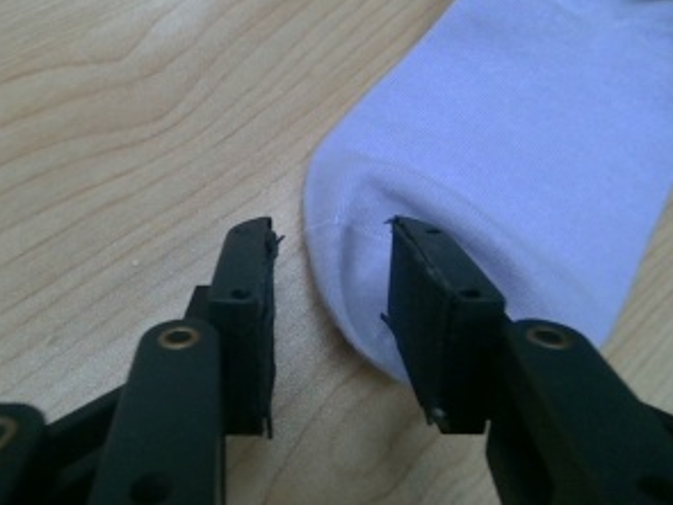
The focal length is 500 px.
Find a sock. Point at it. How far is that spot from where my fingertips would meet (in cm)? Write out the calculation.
Where the fingertips would meet: at (323, 264), depth: about 11.4 cm
Sock: at (521, 138), depth: about 13.7 cm
Ahead = object depth - fingertip depth = 13.7 - 11.4 = 2.3 cm
Right of the fingertips: about 5.7 cm
Down from the fingertips: about -3.3 cm
Total distance = sqrt(ahead^2 + right^2 + down^2) = sqrt(2.3^2 + 5.7^2 + (-3.3)^2) = 7.0 cm
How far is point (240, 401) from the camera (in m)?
0.08
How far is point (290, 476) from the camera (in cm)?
10.0
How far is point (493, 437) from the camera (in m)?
0.07
